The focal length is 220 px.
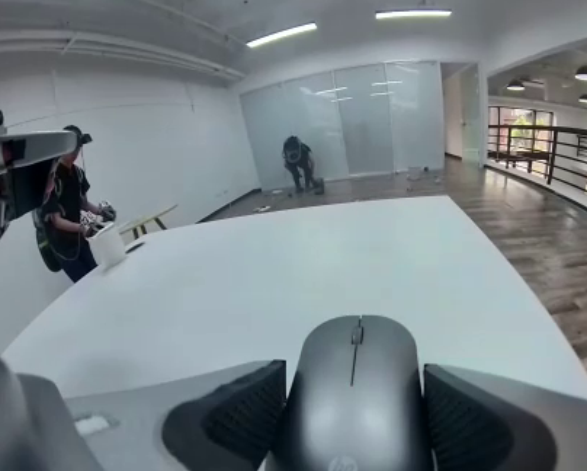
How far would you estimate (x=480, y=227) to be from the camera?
56.12 inches

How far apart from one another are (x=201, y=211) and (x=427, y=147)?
13.532 feet

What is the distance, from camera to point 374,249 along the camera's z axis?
0.25 meters

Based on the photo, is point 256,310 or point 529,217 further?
point 529,217

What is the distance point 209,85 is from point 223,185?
1813mm

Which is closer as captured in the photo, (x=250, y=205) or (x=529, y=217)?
(x=529, y=217)

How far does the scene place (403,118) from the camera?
3.50 metres

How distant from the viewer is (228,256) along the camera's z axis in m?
0.33

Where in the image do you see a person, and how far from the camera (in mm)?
[297,160], 3639 mm

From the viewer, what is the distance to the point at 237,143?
14.366ft

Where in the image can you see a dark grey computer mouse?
(350, 423)

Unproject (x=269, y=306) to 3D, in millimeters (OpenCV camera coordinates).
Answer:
(-24, 66, 208)

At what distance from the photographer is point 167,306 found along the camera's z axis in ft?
0.84

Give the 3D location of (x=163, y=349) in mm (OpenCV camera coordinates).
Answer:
(-130, 103, 192)

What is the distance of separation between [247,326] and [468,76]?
17.296ft

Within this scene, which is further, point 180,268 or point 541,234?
point 541,234

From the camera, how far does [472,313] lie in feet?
0.41

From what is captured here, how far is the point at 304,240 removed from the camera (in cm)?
31.3

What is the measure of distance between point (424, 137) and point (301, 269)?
4430mm
